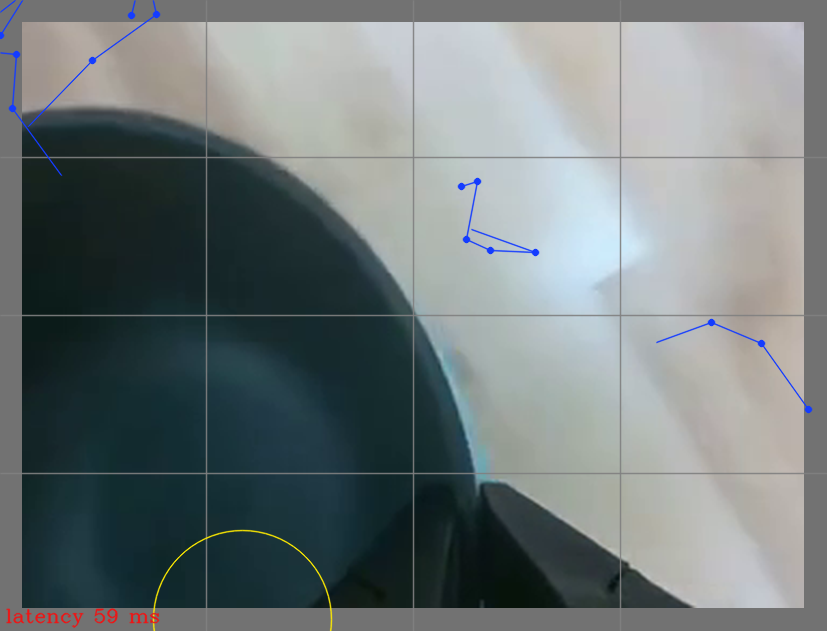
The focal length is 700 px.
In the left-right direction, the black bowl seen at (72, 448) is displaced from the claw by 0.084 metres left.
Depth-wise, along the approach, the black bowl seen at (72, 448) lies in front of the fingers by 0.047 metres.
